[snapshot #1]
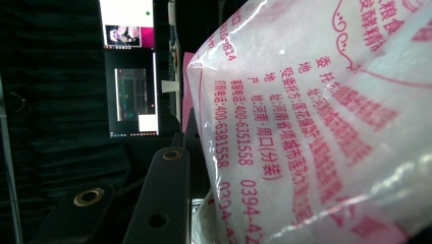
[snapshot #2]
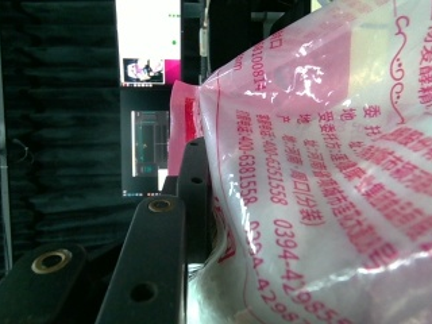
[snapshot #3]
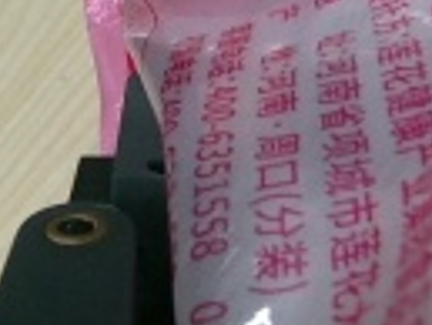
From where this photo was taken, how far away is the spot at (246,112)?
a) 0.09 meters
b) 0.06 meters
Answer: a
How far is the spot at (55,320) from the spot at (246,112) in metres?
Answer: 0.04 meters.
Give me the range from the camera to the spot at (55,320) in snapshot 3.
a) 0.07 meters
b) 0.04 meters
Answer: a
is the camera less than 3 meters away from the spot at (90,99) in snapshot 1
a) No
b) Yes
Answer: b
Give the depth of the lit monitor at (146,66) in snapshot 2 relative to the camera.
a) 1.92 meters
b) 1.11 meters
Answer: a
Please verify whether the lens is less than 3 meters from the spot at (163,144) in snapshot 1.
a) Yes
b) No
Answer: a
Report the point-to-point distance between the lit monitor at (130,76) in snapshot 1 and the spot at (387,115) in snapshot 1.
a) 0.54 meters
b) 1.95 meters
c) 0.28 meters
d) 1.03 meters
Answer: b
